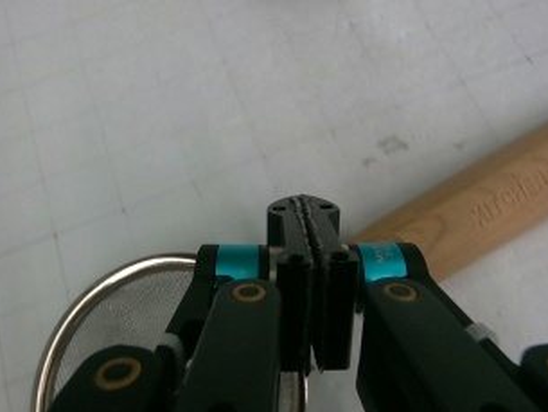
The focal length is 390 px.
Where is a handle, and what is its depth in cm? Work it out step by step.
Pixel: (525, 189)
Opposite edges: (491, 155), (533, 226)
Apparent size = √((533 − 491)² + (226 − 155)²) = 82 px
True size ≈ 2.3 cm
Distance = focal length × true size / apparent size = 390 × 2.3 / 82 = 10.9 cm
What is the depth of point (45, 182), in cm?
13.0
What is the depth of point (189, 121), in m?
0.133
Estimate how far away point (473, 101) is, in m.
0.126
